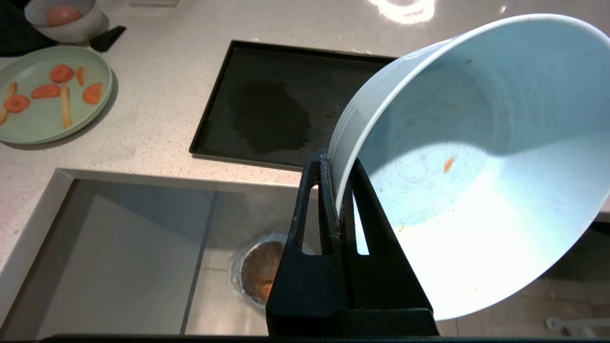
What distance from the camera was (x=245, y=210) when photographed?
1.299 metres

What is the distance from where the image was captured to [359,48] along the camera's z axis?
1.909 feet

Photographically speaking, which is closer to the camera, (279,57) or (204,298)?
(279,57)

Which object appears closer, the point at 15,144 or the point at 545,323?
the point at 15,144

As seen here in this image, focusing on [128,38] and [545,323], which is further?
[545,323]

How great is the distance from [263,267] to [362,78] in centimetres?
70.1

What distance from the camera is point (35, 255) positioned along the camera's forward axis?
0.433 metres

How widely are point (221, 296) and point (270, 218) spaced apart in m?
0.345

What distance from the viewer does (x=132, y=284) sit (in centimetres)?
71.0

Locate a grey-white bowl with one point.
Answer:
[66, 18]

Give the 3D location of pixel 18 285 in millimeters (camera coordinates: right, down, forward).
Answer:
(-383, 146, 414)

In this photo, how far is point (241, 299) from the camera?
1.147 metres

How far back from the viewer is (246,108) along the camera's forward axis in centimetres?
50.3

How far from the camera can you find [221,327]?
3.622ft

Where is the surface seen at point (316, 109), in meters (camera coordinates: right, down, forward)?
(0.018, -0.107, 0.503)

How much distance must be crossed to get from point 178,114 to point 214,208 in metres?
0.853

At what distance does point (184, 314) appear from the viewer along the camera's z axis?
3.680ft

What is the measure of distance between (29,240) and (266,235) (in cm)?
87.3
